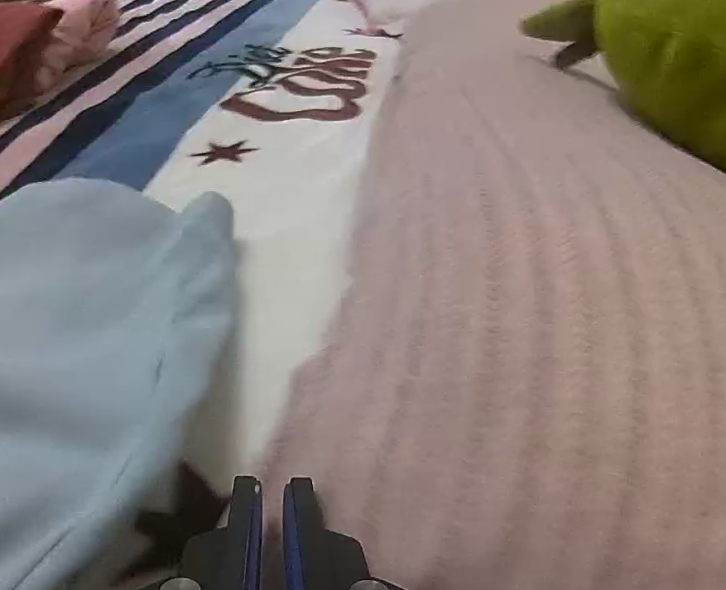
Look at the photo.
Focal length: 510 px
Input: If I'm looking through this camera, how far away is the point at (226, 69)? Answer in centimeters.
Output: 44.3 centimeters
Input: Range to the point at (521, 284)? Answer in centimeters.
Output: 13.9 centimeters
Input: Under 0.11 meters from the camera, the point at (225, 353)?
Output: No
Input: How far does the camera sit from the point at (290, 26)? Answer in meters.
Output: 0.602 meters
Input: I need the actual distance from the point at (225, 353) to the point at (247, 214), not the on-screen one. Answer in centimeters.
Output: 9.9 centimeters
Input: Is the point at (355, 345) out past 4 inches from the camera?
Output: Yes
